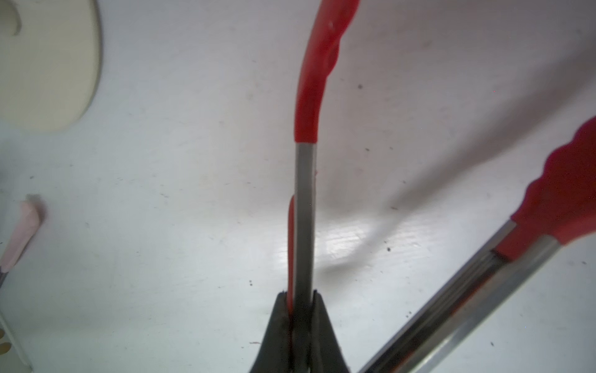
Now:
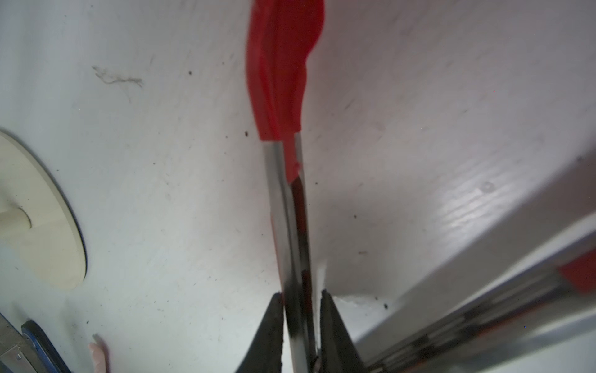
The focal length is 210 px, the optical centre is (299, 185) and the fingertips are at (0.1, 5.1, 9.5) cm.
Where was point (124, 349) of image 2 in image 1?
[75, 223]
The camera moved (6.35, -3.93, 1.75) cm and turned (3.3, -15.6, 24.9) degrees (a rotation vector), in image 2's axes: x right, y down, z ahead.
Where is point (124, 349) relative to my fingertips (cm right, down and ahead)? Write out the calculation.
In image 1: (75, 223)
Lens distortion: small
Without the rotation = (75, 223) rotated by (-3.3, 15.6, -24.9) degrees = (197, 292)
Parallax in x = 197 - 124 = 73 px
Pixels from centre = 197 - 299 = -102 px
Depth = (focal length · move right - pixels from centre · move ahead) / parallax = (210 · 6.35 - (-102) · 1.75) / 73 = (1333.5 - (-178.5)) / 73 = 1512 / 73 = 20.7 cm
Right of the camera ≈ -17.5 cm
Down from the camera ≈ 15.2 cm
From the fingertips = (right, down, depth) - fingertips = (-17.5, 15.2, 20.7) - (0.1, 5.1, 9.5) = (-17.6, 10.1, 11.2) cm
Between the fingers? no
